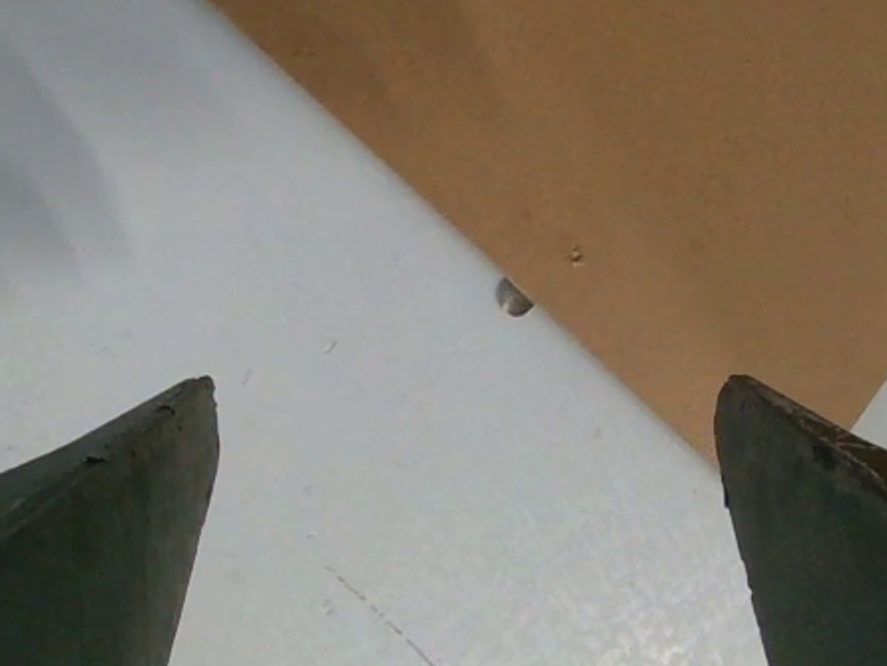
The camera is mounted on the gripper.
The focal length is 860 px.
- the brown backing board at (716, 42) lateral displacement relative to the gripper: Right by 2.4 inches.
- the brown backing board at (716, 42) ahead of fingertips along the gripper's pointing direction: 3.9 inches.
